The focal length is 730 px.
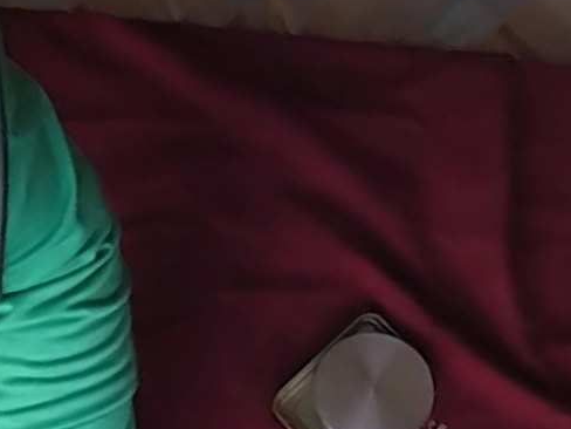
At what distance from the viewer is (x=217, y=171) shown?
21.88 inches

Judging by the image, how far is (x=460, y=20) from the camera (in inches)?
39.36

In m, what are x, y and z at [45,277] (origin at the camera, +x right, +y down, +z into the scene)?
(-0.114, 0.030, 0.351)

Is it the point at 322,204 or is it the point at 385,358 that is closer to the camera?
the point at 385,358

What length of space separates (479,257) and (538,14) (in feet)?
1.925

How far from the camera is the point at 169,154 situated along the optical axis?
56.6 cm

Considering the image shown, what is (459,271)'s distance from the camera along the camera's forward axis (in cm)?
52.5

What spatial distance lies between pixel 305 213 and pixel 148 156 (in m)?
0.132

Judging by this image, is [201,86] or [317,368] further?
[201,86]

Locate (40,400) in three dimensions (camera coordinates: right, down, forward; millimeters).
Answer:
(-121, 92, 369)

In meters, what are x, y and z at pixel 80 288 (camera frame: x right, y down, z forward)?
(-0.101, 0.037, 0.366)

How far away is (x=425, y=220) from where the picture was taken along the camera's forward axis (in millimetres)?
539

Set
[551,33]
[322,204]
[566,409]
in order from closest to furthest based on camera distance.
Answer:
[566,409] < [322,204] < [551,33]

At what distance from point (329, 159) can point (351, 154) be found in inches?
0.71

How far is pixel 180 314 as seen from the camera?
1.726ft

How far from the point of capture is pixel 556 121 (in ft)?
1.850

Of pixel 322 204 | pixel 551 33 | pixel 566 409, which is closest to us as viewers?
pixel 566 409

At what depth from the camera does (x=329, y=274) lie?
0.521 meters

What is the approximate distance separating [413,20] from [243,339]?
63.1 centimetres

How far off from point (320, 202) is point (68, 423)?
245 millimetres

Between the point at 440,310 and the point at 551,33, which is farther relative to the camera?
the point at 551,33

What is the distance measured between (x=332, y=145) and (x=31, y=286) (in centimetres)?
27.6

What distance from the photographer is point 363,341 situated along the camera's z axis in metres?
0.495
